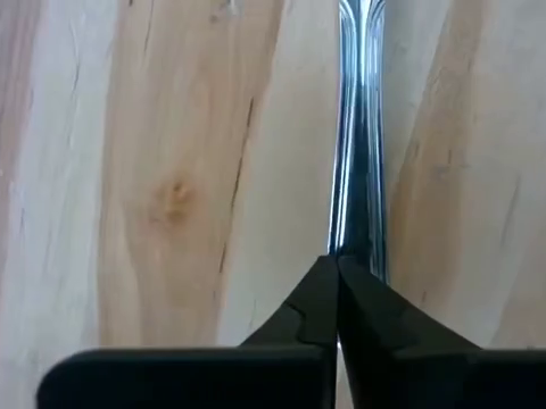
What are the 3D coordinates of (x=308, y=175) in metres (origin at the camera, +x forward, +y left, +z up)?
(0.098, -0.010, 0.008)

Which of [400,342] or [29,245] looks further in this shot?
[29,245]

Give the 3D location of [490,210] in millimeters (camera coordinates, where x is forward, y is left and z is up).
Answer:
(97, -61, -2)

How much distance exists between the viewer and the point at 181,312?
0.108 m

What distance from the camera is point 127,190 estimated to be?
10.2cm

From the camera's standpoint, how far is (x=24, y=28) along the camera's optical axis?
9.4 cm

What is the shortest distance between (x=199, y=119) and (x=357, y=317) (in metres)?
0.063

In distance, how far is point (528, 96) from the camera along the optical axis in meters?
0.089

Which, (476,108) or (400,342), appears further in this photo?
(476,108)

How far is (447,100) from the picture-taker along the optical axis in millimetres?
93

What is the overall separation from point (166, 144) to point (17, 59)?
0.041 meters

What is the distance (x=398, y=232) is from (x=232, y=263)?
0.047m

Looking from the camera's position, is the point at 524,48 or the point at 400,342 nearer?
the point at 400,342

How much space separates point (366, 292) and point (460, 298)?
4.2 centimetres

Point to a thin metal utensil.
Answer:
(358,135)

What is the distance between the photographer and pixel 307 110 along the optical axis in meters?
0.093

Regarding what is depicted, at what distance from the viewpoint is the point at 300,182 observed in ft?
0.324

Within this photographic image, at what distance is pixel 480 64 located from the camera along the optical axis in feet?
0.294
